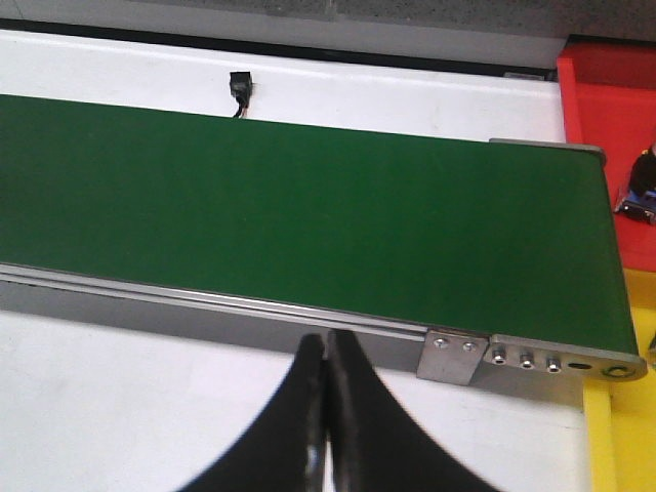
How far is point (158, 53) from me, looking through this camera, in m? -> 0.549 meters
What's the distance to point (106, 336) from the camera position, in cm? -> 35.8 centimeters
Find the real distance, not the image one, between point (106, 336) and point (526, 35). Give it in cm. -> 43.9 centimeters
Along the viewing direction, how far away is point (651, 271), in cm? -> 33.7 centimeters
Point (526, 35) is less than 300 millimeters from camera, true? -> no
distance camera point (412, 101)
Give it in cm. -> 49.2 centimeters
